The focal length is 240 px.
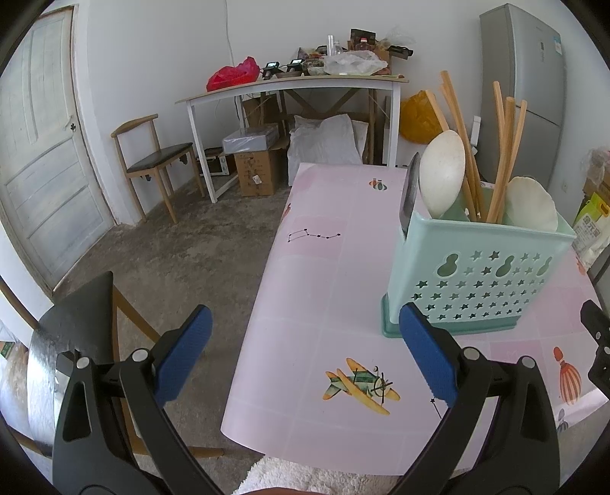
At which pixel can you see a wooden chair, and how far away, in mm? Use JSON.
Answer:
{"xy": [153, 160], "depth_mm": 1155}

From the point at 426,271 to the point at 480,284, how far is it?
59mm

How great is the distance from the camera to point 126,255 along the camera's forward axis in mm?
1075

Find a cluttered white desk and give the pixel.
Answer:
(290,88)

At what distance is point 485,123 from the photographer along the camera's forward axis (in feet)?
4.553

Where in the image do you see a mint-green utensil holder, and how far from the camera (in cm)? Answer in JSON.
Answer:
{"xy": [473, 274], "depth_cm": 14.7}

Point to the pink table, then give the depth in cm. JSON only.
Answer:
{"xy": [317, 274], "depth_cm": 28.9}

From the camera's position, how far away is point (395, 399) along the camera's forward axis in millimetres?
160

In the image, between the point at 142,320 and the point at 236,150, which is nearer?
the point at 142,320

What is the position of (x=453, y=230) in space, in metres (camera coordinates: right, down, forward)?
(0.093, -0.007, 0.127)

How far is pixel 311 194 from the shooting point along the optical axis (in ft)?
1.552

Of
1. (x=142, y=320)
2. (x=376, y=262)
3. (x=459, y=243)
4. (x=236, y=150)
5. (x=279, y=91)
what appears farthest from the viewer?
(x=279, y=91)

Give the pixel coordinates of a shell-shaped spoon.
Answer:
[532, 204]

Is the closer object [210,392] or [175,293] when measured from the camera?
[210,392]

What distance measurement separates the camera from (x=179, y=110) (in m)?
1.491

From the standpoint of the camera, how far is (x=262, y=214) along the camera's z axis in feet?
4.249

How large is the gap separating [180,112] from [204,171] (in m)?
0.767

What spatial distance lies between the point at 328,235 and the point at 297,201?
134 mm

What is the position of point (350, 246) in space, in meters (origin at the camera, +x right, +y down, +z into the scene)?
(0.062, 0.005, 0.327)

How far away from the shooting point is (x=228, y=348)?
2.251ft

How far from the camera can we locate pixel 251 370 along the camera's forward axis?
201 mm

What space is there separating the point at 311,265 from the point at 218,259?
2.721ft
